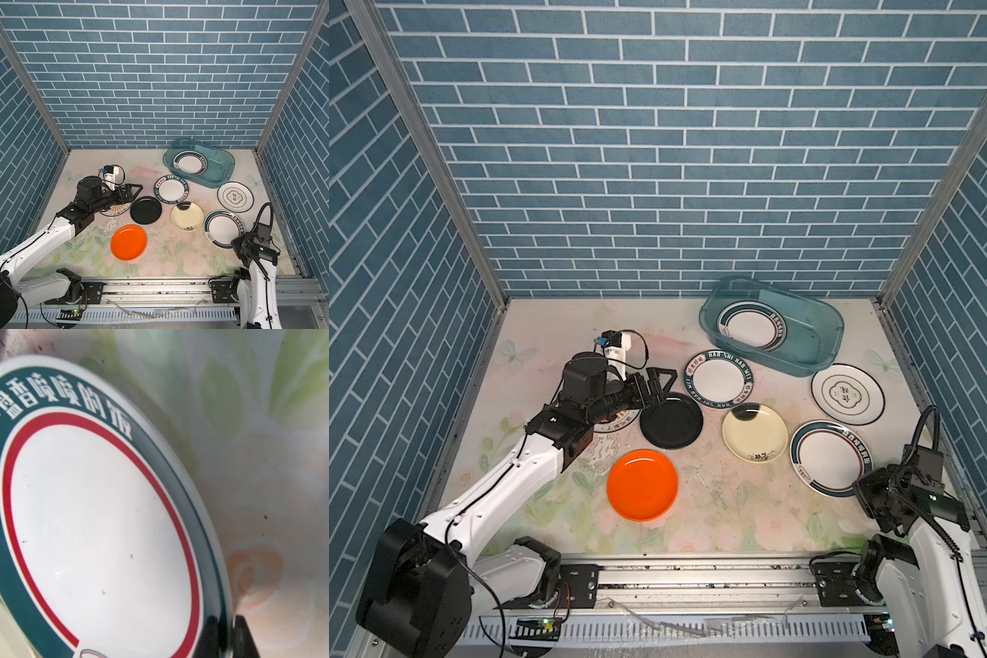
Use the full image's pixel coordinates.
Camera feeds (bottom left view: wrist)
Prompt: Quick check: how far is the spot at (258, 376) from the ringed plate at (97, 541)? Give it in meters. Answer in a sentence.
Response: Taking depth into account, the spot at (258, 376) and the ringed plate at (97, 541) are 0.117 m apart.

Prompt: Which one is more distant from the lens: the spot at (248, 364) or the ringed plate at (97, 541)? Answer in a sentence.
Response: Between the spot at (248, 364) and the ringed plate at (97, 541), the greater distance from the camera belongs to the ringed plate at (97, 541).

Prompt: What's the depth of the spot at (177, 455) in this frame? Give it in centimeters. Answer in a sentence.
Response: From the lens, the spot at (177, 455) is about 10.6 cm away.

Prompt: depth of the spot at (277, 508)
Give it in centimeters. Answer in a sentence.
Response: The z-distance from the camera to the spot at (277, 508) is 8.7 cm.

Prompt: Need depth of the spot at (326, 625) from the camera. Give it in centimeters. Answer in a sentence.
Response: The spot at (326, 625) lies at roughly 8.7 cm from the camera.

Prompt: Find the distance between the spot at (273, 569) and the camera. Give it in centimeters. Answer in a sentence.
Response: The range from the camera to the spot at (273, 569) is 9.4 cm.

